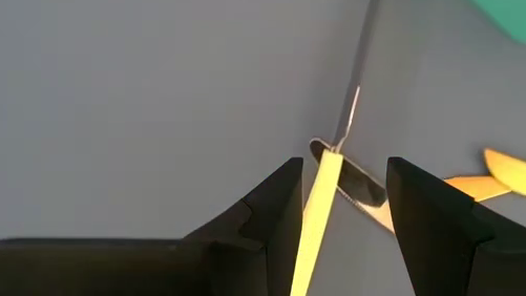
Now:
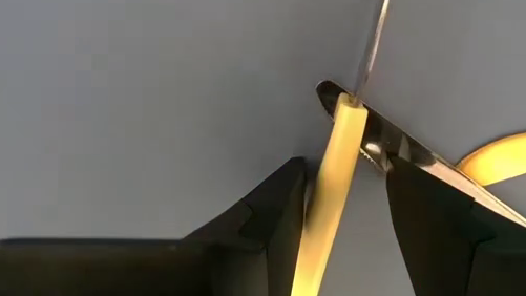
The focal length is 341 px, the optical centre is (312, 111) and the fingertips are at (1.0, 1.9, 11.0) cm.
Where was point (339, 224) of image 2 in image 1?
[324, 244]
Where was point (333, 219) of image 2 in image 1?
[319, 237]
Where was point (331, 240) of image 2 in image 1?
[316, 253]
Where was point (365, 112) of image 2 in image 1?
[341, 157]
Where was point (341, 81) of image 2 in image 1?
[325, 138]
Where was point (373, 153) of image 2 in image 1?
[347, 192]
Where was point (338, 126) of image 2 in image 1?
[322, 167]
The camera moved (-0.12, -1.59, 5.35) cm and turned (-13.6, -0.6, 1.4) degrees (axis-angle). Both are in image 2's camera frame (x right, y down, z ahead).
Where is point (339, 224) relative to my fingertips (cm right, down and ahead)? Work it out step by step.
Same point in image 1: (324, 244)
Lens distortion: small
Corrected for the turn = (324, 244) rotated by (13.6, 0.6, -1.4) degrees = (329, 157)
Parallax in y = 157 − 224 = -67 px
Pixels from centre = 157 − 111 = 46 px
Depth = (focal length × move down − pixels from centre × move ahead) ÷ parallax = (341 × (-1.59) − 46 × 5.35) ÷ (-67) = (-542.19 − 246.1) ÷ (-67) = -788.29 ÷ (-67) = 11.8 cm
Right of the camera = (x − centre x) × depth ÷ focal length = (339 − 312) × 11.8 ÷ 341 = 0.9 cm
Down from the camera = (y − centre y) × depth ÷ focal length = (224 − 111) × 11.8 ÷ 341 = 3.9 cm
Offset = (right, down, depth) − fingertips = (0.9, 3.9, 11.8) − (1.0, 1.9, 11.0) = (-0.1, 2.0, 0.8) cm
Between the fingers? no
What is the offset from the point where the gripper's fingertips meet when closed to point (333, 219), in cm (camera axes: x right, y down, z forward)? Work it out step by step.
Same point in image 1: (319, 237)
Lens distortion: small
Corrected for the turn = (319, 237) rotated by (13.6, 0.6, -1.4) degrees = (324, 151)
Parallax in y = 151 − 219 = -68 px
Pixels from centre = 151 − 111 = 40 px
Depth = (focal length × move down − pixels from centre × move ahead) ÷ parallax = (341 × (-1.59) − 40 × 5.35) ÷ (-68) = (-542.19 − 214) ÷ (-68) = -756.19 ÷ (-68) = 11.1 cm
Right of the camera = (x − centre x) × depth ÷ focal length = (333 − 312) × 11.1 ÷ 341 = 0.7 cm
Down from the camera = (y − centre y) × depth ÷ focal length = (219 − 111) × 11.1 ÷ 341 = 3.5 cm
Offset = (right, down, depth) − fingertips = (0.7, 3.5, 11.1) − (1.0, 1.9, 11.0) = (-0.3, 1.6, 0.1) cm
Between the fingers? maybe
